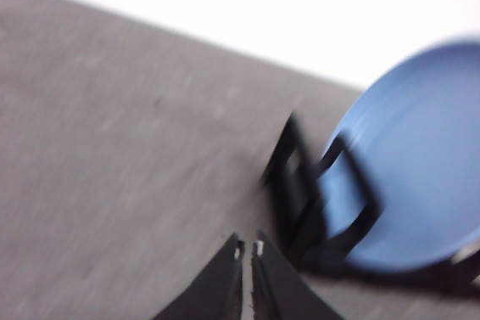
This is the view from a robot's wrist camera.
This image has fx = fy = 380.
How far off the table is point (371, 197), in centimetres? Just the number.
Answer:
7.3
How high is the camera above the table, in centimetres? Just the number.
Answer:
22.6
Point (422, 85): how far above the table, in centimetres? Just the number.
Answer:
13.6
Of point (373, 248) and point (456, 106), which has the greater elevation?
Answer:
point (456, 106)
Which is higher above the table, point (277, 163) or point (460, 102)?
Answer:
point (460, 102)
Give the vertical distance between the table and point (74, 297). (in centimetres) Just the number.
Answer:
0.0
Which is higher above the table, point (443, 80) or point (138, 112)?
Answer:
point (443, 80)
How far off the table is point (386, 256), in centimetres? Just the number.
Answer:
4.1
